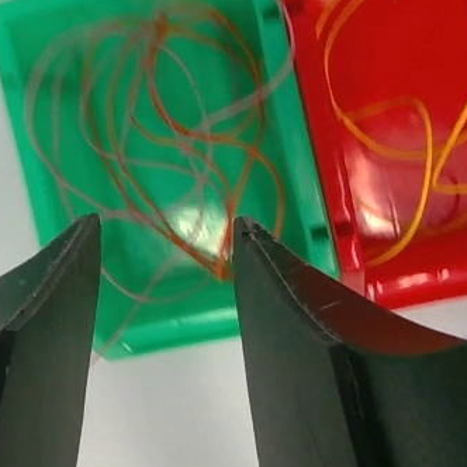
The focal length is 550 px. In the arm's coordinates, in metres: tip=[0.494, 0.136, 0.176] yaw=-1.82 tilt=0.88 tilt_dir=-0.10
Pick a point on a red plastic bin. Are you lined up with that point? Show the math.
Red plastic bin: pixel (421, 38)
Going straight down, the gripper lands at: (219, 189)
Gap right in the picture ≈ 0.103 m
Gap up in the picture ≈ 0.078 m
Picture right, in the arm's axes = (cos(yaw), sin(yaw)) = (cos(-1.82), sin(-1.82)) = (-0.247, -0.969)
Picture up, in the arm's axes = (-sin(yaw), cos(yaw)) = (0.969, -0.247)
Move = gap right * picture right + gap up * picture up = 0.103 * (-0.247, -0.969) + 0.078 * (0.969, -0.247) = (0.050, -0.119) m
Goal = tip + move = (0.494, 0.136) + (0.050, -0.119) = (0.544, 0.017) m
Length of the move = sqrt(0.050^2 + (-0.119)^2) = 0.129 m
Lined up (within 0.02 m)? 0.129 >= 0.02, so no
